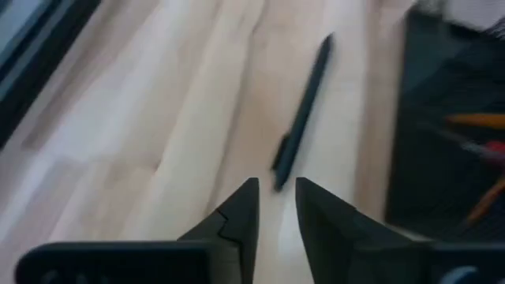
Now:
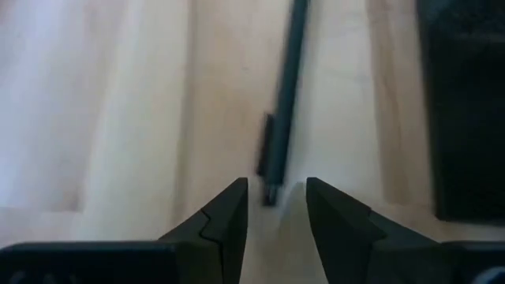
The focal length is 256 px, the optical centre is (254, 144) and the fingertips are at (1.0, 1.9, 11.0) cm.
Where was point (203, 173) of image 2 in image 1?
[237, 168]
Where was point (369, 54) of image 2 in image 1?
[359, 108]
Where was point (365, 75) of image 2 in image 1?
[354, 121]
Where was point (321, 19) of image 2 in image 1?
[332, 78]
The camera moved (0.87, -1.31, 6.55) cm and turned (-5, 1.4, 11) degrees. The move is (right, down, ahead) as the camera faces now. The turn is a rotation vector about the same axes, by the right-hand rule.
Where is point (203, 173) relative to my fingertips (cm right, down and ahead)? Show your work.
Match in image 1: (237, 168)
Lens distortion: small
With the camera's turn undone = (237, 168) rotated by (5, -1.4, -11) degrees = (234, 149)
Disparity in x = 234 - 203 = 31 px
Pixels from centre = 234 - 254 = -20 px
Depth = (focal length * move right - pixels from centre * move ahead) / disparity = (256 * 0.87 - (-20) * 6.55) / 31 = (222.72 - (-131)) / 31 = 353.72 / 31 = 11.4 cm
Right of the camera = (x - centre x) * depth / focal length = (203 - 254) * 11.4 / 256 = -2.3 cm
Down from the camera = (y - centre y) * depth / focal length = (173 - 144) * 11.4 / 256 = 1.3 cm
From the fingertips = (right, down, depth) - fingertips = (-2.3, 1.3, 11.4) - (1.0, 1.9, 11.0) = (-3.3, -0.6, 0.4) cm
Between the fingers? maybe
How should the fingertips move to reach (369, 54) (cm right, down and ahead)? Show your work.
Match in image 1: (359, 108)
Lens distortion: small
With the camera's turn undone = (359, 108) rotated by (5, -1.4, -11) degrees = (343, 66)
Disparity in x = 343 - 369 = -26 px
Pixels from centre = 343 - 254 = 89 px
Depth = (focal length * move right - pixels from centre * move ahead) / disparity = (256 * 0.87 - 89 * 6.55) / (-26) = (222.72 - 582.95) / (-26) = -360.23 / (-26) = 13.9 cm
Right of the camera = (x - centre x) * depth / focal length = (369 - 254) * 13.9 / 256 = 6.2 cm
Down from the camera = (y - centre y) * depth / focal length = (54 - 144) * 13.9 / 256 = -4.9 cm
From the fingertips = (right, down, depth) - fingertips = (6.2, -4.9, 13.9) - (1.0, 1.9, 11.0) = (5.2, -6.8, 2.9) cm
Between the fingers? no
